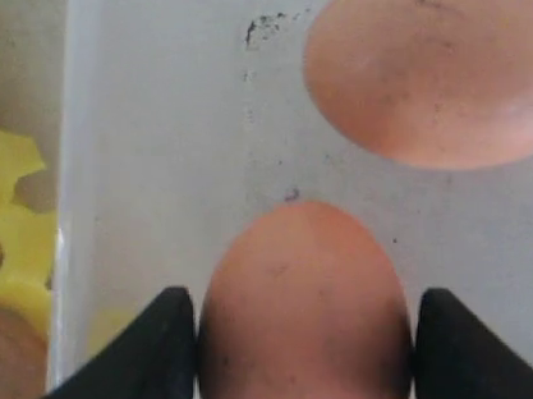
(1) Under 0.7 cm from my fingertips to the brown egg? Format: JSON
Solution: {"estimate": false}
